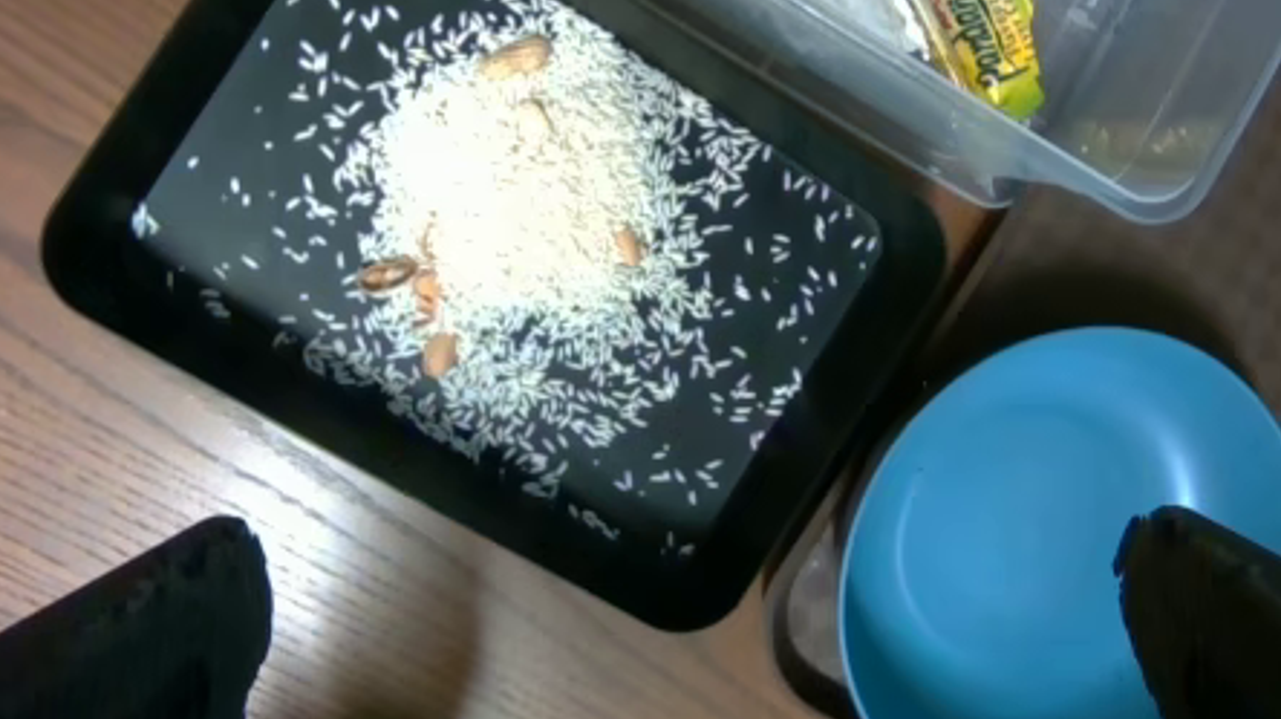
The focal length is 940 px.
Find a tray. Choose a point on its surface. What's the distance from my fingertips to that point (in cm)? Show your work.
Where the fingertips would meet: pixel (677, 565), depth ≈ 9.5 cm
Tray: pixel (203, 229), depth ≈ 33.8 cm
Forward = object depth - fingertip depth = 33.8 - 9.5 = 24.3 cm
Right of the fingertips ≈ -17.4 cm
Down from the fingertips ≈ -3.5 cm
Straight-line distance = √(forward² + right² + down²) = √(24.3² + (-17.4)² + (-3.5)²) = 30.1 cm
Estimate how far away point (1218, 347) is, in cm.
41.9
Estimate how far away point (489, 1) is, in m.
0.35
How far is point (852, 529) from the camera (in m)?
0.37
